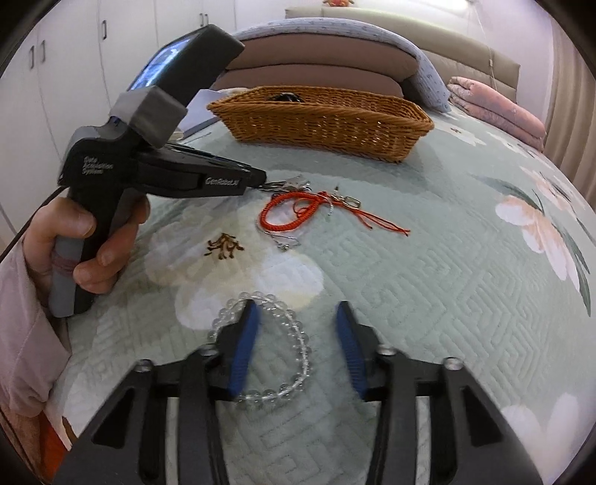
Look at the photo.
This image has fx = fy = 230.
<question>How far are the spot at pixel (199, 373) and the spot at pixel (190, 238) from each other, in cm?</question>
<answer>Approx. 12.5 cm.</answer>
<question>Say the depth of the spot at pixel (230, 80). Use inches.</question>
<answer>Approx. 23.0 in.</answer>
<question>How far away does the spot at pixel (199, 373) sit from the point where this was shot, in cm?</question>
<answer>Approx. 6.2 cm.</answer>
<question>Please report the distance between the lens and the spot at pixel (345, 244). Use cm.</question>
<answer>Approx. 15.9 cm.</answer>
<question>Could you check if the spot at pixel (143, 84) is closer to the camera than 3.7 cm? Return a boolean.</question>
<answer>False</answer>
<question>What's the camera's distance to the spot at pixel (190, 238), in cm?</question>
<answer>Approx. 16.5 cm.</answer>
